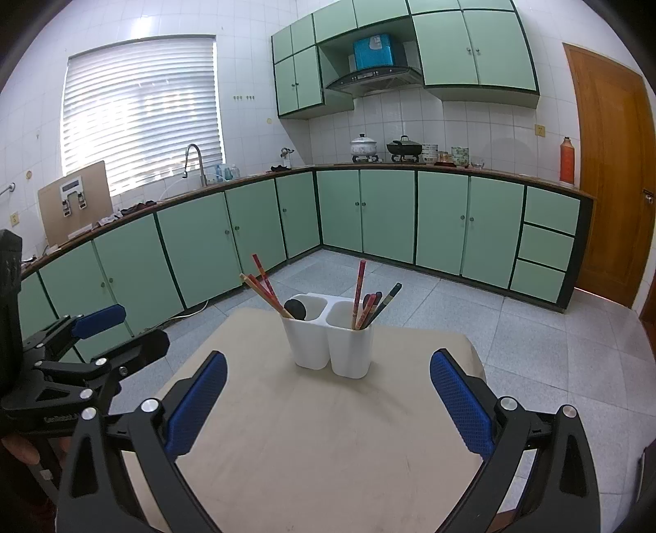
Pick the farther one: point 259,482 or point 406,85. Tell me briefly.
As for point 259,482 and point 406,85, the farther away is point 406,85.
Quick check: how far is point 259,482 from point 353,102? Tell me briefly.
The Euclidean distance from point 259,482 to point 353,102 measures 2.72 m.
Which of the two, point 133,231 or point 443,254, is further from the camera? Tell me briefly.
Measured from the camera, the farther of point 133,231 and point 443,254 is point 443,254.
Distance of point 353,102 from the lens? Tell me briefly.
The z-distance from the camera to point 353,102 is 2.03 m.
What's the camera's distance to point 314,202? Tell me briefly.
The depth of point 314,202 is 2.19 m.
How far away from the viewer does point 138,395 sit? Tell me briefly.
Along the camera's viewing axis, point 138,395 is 0.90 m out.
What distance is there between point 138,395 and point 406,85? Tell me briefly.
Straight-line distance, point 138,395 to point 406,85: 2.86 m.
